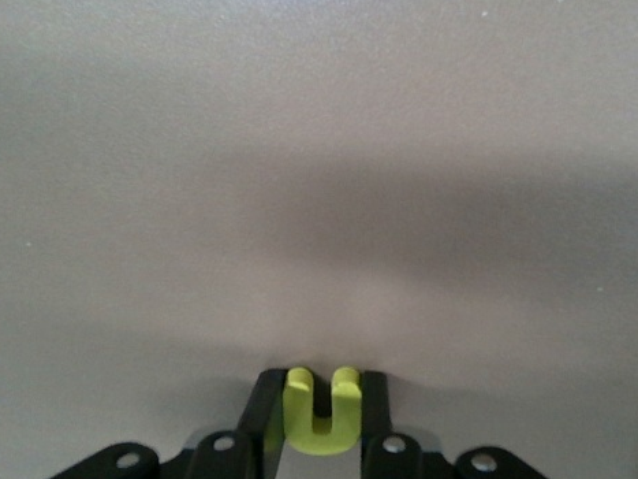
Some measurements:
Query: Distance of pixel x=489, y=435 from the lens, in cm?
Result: 15.8 centimeters or so.
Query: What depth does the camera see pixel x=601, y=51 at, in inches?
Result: It's roughly 4.9 inches from the lens.
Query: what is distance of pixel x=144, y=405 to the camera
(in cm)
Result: Maybe 16.9 centimeters.
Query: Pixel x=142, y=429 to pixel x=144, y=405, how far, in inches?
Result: I get 0.3 inches.
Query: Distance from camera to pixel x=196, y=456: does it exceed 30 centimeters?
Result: nope
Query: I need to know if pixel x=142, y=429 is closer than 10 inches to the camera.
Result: yep
